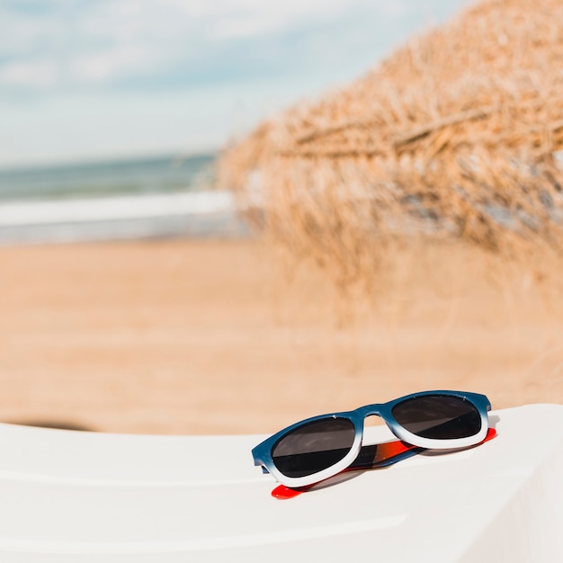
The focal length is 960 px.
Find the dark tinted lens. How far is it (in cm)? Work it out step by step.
Location: (438, 416)
Opposite edges: (392, 412), (480, 421)
Span in the image = sqrt((480 - 392)^2 + (421 - 412)^2) = 88 px
True span: about 5.2 cm
Depth = focal length * true span / span in the image = 960 * 5.2 / 88 = 56.7 cm
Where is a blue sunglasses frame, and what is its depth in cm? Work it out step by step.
Location: (358, 426)
Opposite edges: (255, 460), (489, 408)
Span in the image = sqrt((489 - 255)^2 + (460 - 408)^2) = 240 px
True span: about 13.8 cm
Depth = focal length * true span / span in the image = 960 * 13.8 / 240 = 55.2 cm
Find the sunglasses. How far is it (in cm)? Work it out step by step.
Location: (345, 434)
Opposite edges: (255, 461), (489, 407)
Span in the image = sqrt((489 - 255)^2 + (461 - 407)^2) = 240 px
True span: about 13.9 cm
Depth = focal length * true span / span in the image = 960 * 13.9 / 240 = 55.6 cm
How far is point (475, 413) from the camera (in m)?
0.557
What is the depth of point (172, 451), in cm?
61.0
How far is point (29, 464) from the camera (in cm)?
60.0
